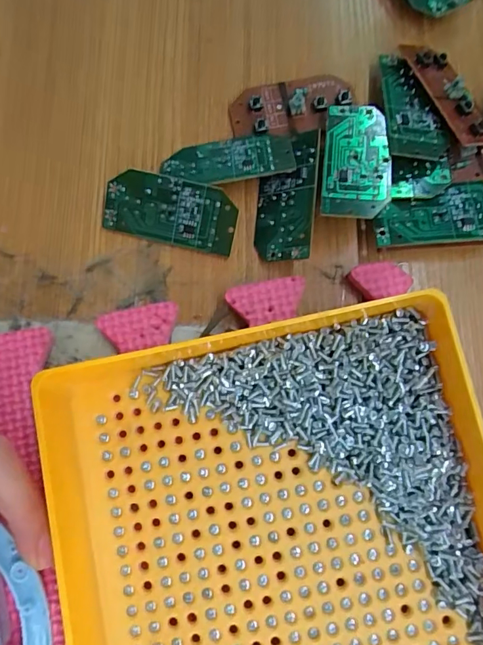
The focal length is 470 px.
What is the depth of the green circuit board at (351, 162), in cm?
20.6
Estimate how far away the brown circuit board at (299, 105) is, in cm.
22.3
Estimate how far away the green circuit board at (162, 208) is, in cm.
21.0
